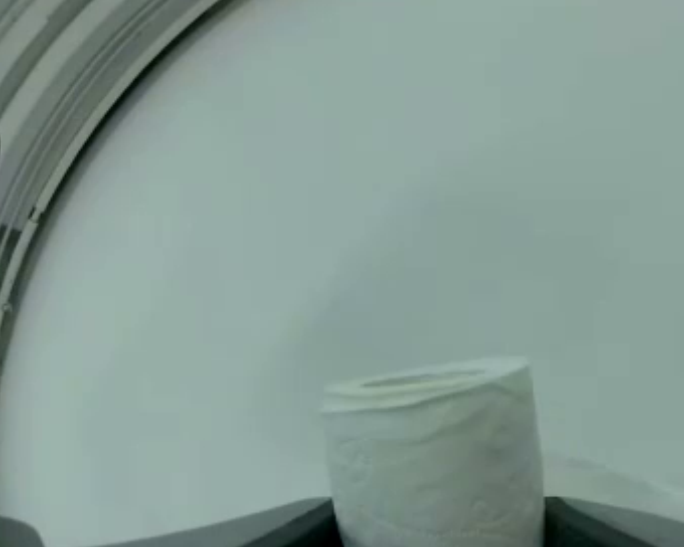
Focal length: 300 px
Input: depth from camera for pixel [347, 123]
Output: 17.7 inches
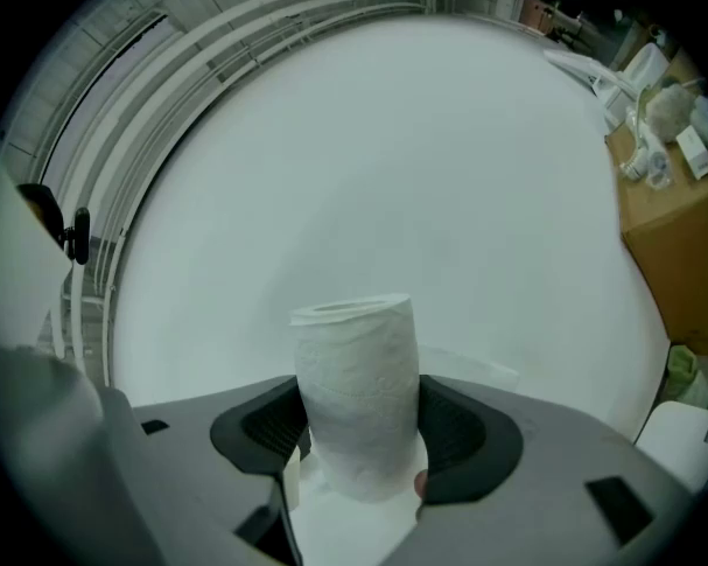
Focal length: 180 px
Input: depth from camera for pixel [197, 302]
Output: 14.3 inches
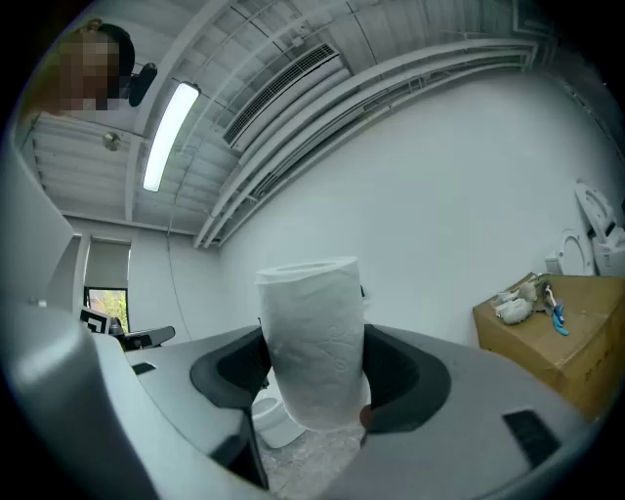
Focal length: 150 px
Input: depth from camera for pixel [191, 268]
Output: 82.6 inches
